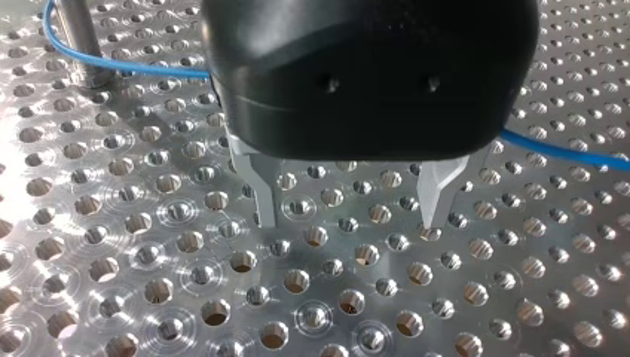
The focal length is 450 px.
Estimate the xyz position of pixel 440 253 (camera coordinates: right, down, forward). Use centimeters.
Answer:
(4.5, 2.3, 17.0)

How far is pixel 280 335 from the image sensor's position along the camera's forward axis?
14.5cm

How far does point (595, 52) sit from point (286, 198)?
222 millimetres

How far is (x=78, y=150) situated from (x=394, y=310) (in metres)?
0.137

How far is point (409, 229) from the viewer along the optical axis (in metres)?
0.175

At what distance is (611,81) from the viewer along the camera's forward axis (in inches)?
10.11

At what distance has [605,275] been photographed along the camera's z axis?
0.174 meters

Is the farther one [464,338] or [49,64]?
[49,64]

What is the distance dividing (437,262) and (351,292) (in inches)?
1.40

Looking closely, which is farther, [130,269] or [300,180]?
[300,180]

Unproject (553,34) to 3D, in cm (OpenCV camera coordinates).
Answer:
(14.4, -9.8, 28.1)

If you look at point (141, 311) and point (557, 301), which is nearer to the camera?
point (141, 311)

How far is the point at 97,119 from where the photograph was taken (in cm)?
19.1

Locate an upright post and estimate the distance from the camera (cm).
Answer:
(79,36), 18.4 cm

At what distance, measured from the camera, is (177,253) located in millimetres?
156

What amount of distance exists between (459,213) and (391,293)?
0.160 feet

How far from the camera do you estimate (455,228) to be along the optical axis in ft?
0.583

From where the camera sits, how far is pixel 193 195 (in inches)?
6.79
